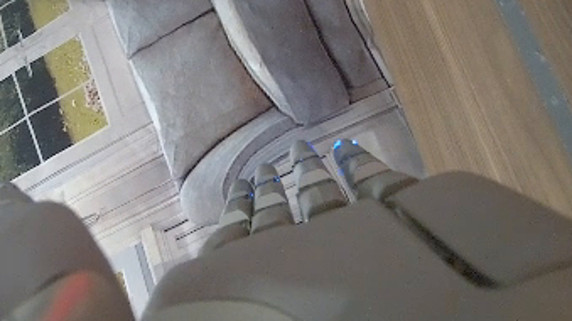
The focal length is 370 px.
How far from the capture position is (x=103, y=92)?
0.54 meters

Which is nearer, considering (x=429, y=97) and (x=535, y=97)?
(x=535, y=97)

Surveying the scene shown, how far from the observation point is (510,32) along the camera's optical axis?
0.26 metres

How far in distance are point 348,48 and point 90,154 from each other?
41.0 cm

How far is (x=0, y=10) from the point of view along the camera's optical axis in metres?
0.56

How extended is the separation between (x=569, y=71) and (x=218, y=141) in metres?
0.38

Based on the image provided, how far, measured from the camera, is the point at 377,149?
52.2 cm

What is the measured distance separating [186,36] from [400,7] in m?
0.29

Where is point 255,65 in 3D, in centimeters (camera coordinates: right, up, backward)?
(-4.5, 12.3, -52.1)

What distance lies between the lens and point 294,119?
51.8cm

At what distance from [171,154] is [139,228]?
0.353ft

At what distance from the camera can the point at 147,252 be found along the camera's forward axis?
508 mm

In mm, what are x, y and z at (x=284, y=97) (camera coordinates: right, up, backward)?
(-5, 80, -518)

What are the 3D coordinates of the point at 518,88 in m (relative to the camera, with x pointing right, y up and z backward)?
(0.141, 0.043, -0.268)

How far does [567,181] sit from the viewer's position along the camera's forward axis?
0.26m

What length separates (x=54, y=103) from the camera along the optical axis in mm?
543

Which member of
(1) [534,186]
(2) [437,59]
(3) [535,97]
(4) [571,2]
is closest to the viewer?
(4) [571,2]

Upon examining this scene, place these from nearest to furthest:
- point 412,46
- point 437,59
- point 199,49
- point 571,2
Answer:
point 571,2 < point 437,59 < point 412,46 < point 199,49

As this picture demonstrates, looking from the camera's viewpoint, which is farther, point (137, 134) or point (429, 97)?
point (137, 134)

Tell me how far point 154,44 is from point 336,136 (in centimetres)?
29.4

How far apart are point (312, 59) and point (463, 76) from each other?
233 mm

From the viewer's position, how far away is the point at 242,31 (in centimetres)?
52.7

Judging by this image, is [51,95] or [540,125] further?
[51,95]
